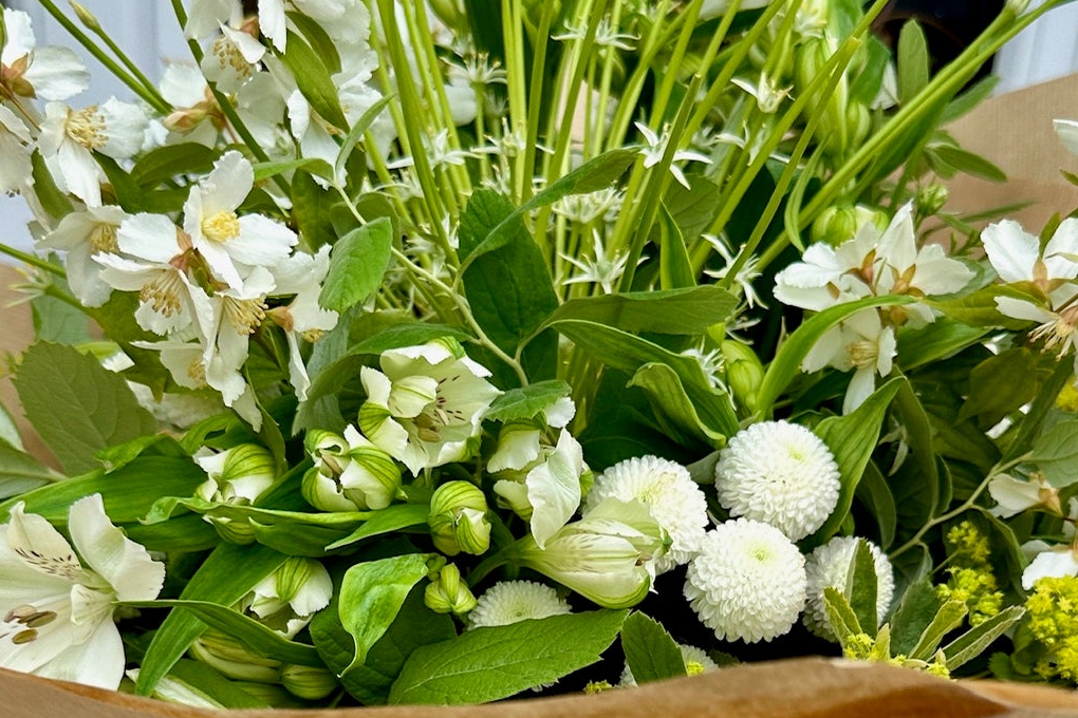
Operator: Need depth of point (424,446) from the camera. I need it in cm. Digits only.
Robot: 52.8
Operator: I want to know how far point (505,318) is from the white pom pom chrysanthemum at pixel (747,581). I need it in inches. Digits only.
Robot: 3.9
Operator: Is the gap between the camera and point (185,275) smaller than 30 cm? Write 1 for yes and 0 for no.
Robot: 0
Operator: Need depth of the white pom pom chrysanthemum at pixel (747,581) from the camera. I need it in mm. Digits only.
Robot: 525
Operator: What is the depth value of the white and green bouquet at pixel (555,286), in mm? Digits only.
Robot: 561
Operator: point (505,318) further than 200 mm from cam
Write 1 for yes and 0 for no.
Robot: 1
